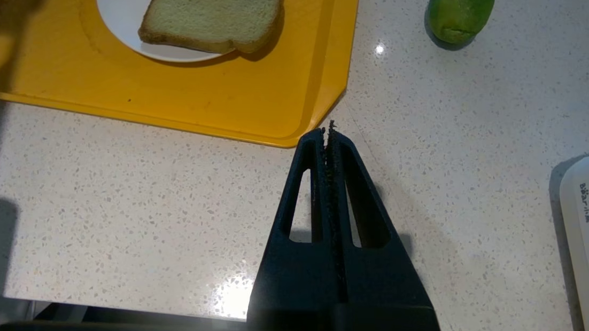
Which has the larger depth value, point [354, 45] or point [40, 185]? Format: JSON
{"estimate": "point [354, 45]"}
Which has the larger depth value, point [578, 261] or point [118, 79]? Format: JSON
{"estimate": "point [118, 79]"}
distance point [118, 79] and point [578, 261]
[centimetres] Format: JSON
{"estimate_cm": 46.6}
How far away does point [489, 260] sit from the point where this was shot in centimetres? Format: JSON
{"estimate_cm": 32.4}
